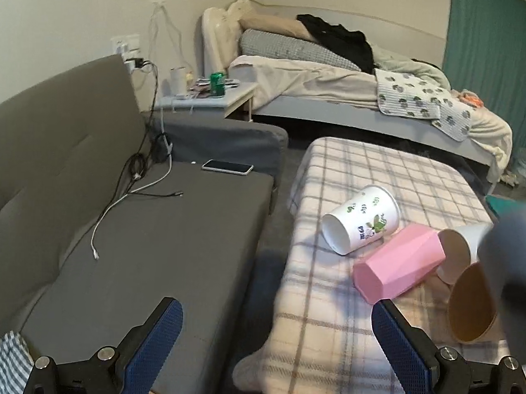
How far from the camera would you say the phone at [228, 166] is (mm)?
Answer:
830
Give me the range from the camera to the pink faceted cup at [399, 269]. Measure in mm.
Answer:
228
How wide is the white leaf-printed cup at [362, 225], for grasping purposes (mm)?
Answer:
57
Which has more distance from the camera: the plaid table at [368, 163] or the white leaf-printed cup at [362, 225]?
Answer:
plaid table
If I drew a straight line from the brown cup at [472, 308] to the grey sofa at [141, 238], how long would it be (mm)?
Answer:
672
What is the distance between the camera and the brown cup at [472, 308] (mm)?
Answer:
217
